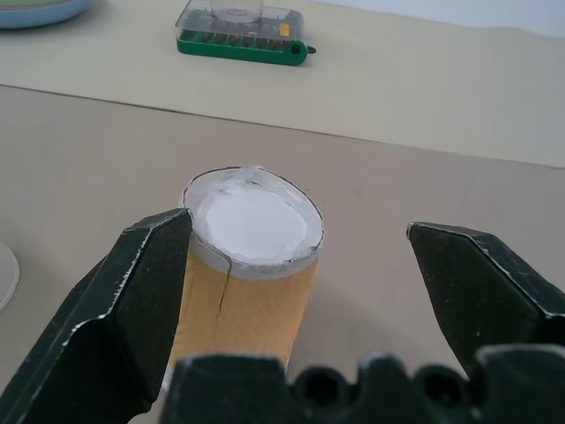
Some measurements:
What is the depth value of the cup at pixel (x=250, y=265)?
10.4 centimeters
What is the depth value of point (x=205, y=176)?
13.2 centimeters
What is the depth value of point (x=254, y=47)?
39.9 centimeters
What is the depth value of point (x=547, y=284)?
6.2 centimeters
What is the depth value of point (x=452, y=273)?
8.0 centimeters
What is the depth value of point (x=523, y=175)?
31.1 centimeters
